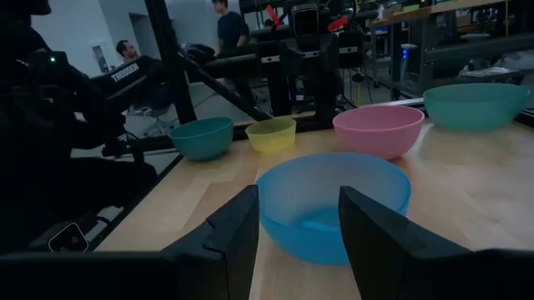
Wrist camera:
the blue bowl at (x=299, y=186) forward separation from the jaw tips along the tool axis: 231 mm
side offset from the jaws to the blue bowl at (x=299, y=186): 29 mm to the right
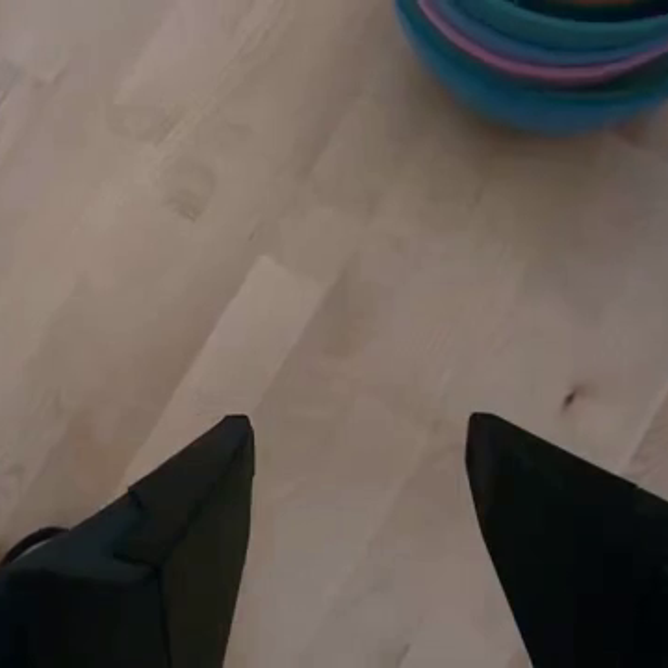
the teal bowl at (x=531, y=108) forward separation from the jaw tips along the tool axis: 173 mm
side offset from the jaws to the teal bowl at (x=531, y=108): 82 mm to the right
